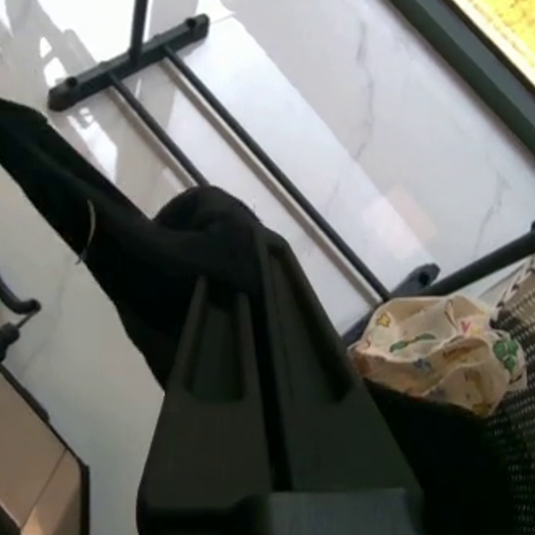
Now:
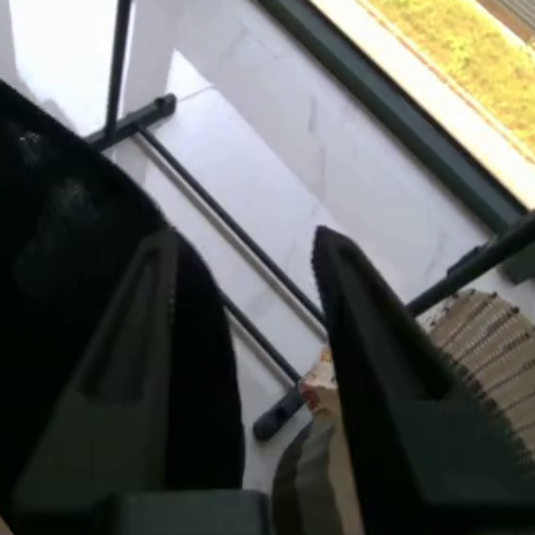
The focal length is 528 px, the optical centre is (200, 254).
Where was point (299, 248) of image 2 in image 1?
[343, 192]
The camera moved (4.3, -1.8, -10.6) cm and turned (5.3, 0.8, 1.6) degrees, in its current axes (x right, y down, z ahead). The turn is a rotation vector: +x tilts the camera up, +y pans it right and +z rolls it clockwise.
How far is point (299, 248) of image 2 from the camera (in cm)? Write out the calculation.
In image 1: (343, 192)
Lens distortion: small
With the camera's turn undone = (343, 192) rotated by (-5.3, -0.8, -1.6) degrees = (333, 237)
Shift in x = 333 - 299 = 34 px
Pixels from centre = 333 - 200 = 133 px
Depth = (focal length · move right - pixels from centre · move ahead) / shift = (528 · 4.3 - 133 · (-10.6)) / 34 = (2270.4 - (-1409.8)) / 34 = 3680.2 / 34 = 108.2 cm
